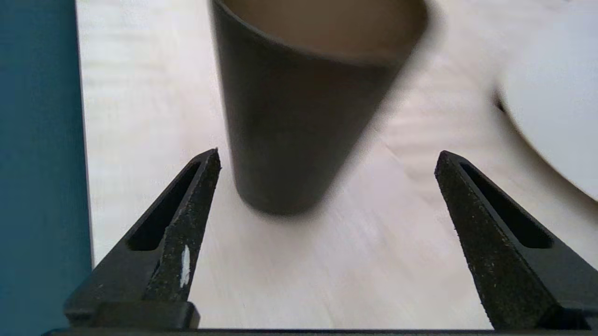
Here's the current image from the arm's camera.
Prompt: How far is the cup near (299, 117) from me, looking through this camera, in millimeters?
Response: 103 millimeters

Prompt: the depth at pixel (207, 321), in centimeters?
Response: 13.7 centimeters

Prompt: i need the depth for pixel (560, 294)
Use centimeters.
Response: 6.3 centimeters

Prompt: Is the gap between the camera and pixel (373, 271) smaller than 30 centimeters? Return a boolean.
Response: True

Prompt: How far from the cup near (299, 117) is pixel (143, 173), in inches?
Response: 4.6 inches

